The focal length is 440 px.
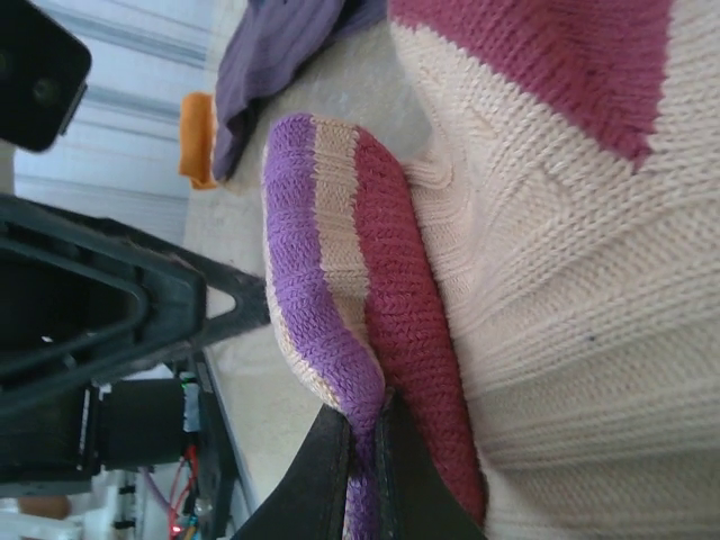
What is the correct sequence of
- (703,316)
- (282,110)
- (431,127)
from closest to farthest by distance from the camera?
(703,316)
(431,127)
(282,110)

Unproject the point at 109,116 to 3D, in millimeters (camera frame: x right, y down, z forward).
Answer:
(-296, -180, 525)

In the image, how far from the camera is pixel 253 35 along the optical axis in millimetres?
234

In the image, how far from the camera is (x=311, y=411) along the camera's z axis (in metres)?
0.17

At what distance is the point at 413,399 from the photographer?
88mm

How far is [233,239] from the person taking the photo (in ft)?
1.02

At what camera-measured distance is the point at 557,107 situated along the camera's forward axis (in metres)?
0.07

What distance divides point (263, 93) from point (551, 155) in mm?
191

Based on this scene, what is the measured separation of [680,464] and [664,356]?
15 mm

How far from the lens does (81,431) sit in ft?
0.97

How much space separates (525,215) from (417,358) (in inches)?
1.40

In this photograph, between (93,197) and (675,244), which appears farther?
(93,197)

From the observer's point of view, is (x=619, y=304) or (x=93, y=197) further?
(x=93, y=197)

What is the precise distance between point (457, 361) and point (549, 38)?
6.4 cm

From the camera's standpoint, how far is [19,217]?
0.355ft

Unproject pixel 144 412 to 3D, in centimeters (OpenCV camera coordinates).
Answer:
(-15.2, 10.4, 31.5)

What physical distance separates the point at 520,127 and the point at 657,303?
0.114 feet

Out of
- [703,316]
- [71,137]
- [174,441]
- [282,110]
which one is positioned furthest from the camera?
[71,137]

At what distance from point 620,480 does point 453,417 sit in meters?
0.03

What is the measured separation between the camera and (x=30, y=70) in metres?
0.14

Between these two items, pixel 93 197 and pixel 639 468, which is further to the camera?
pixel 93 197

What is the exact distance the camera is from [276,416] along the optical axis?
0.20 metres

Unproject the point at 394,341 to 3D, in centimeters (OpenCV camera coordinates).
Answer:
(0.8, 1.5, 9.0)
